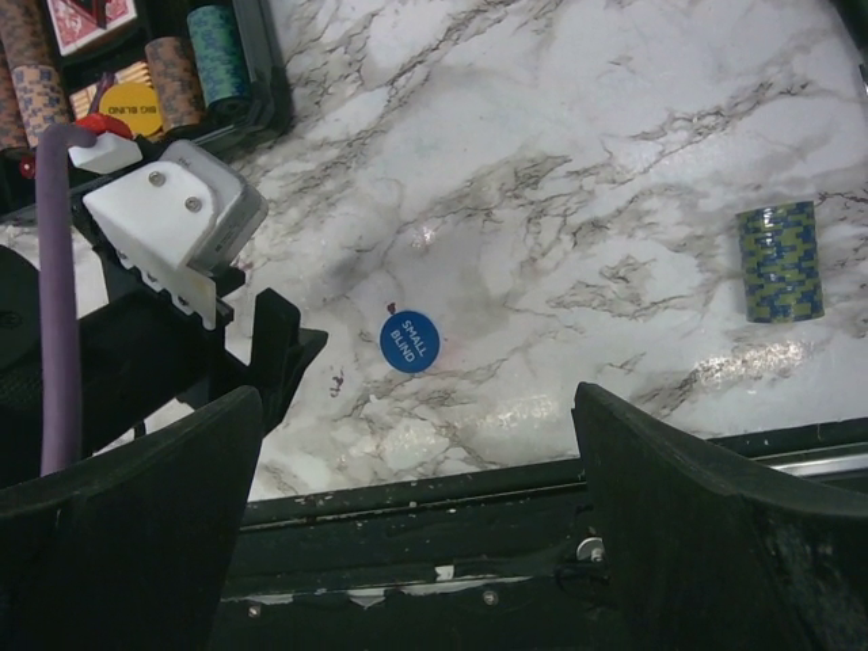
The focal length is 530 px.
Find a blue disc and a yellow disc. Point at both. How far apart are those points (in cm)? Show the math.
Blue disc: pixel (408, 338), depth ≈ 41.6 cm
Yellow disc: pixel (130, 102), depth ≈ 42.3 cm
Difference in the image plane ≈ 29.4 cm
Depth difference = 42.3 − 41.6 = 0.7 cm
Straight-line distance = √(difference in the image plane² + depth difference²) = √(29.4² + 0.7²) = 29.4 cm
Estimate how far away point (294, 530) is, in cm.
48.4
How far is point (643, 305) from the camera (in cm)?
35.9
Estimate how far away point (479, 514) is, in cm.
42.1
